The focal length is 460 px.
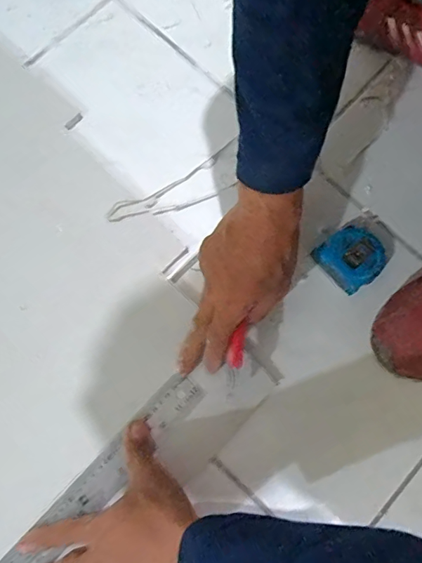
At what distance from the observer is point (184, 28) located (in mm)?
552

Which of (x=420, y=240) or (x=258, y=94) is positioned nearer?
(x=258, y=94)

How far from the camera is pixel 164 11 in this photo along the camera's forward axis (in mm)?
554

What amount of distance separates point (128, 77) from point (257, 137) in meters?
0.255

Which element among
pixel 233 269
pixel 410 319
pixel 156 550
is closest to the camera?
pixel 156 550

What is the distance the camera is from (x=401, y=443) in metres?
0.447

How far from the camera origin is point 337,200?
0.499m

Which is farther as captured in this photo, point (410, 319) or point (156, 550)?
point (410, 319)

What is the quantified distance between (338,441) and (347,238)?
0.666 ft

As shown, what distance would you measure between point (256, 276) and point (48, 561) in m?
0.313

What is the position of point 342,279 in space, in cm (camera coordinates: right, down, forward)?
(13.3, -0.2, 46.3)

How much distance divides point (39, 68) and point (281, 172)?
0.348m

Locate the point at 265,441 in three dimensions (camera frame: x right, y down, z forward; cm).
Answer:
(5.2, 15.6, 44.1)

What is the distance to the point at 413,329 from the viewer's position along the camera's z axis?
16.99 inches

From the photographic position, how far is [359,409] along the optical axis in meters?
0.453

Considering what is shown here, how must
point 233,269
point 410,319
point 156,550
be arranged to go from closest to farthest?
point 156,550
point 233,269
point 410,319

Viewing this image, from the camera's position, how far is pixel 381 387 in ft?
1.496

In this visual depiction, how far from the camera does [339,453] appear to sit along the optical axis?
44.4 centimetres

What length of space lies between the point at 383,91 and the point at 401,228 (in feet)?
0.543

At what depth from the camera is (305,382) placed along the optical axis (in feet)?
1.496

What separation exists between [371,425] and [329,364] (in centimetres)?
7.0

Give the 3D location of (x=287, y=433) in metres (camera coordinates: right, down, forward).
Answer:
(0.075, 0.149, 0.445)

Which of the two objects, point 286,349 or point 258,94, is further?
point 286,349
